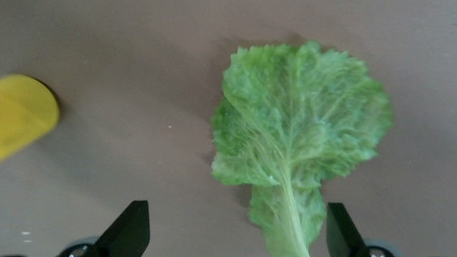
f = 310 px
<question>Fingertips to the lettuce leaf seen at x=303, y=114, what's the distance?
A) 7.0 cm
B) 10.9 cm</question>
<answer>A)</answer>
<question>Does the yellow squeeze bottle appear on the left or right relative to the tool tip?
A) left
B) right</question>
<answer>A)</answer>
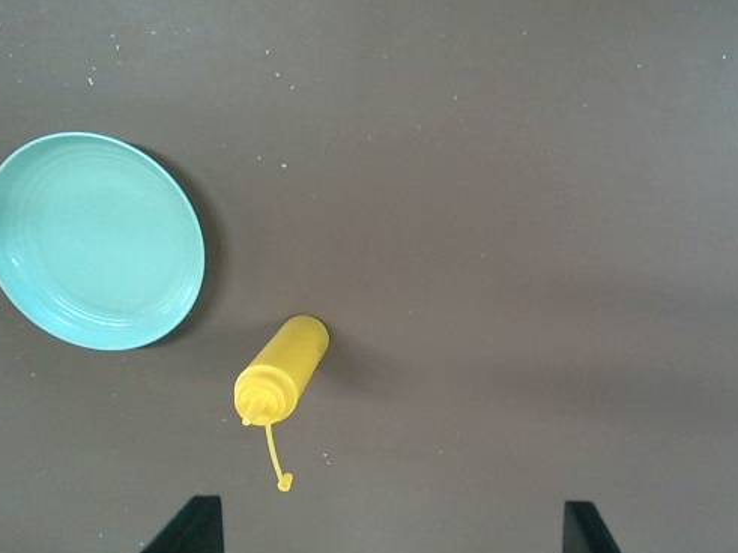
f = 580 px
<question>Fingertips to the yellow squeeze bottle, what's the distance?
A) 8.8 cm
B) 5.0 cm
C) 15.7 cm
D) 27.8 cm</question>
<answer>D)</answer>
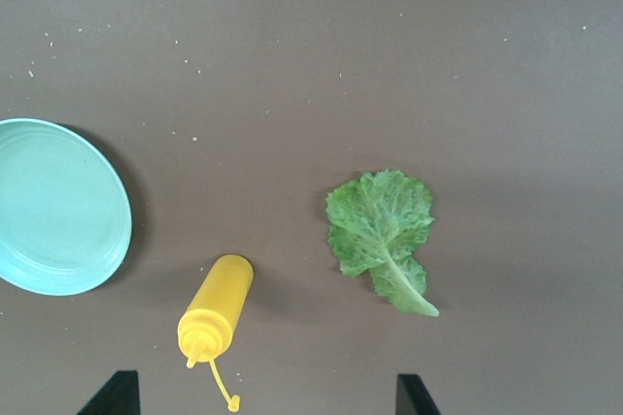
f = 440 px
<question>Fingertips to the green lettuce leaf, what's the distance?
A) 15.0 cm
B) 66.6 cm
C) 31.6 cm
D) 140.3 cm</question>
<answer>C)</answer>
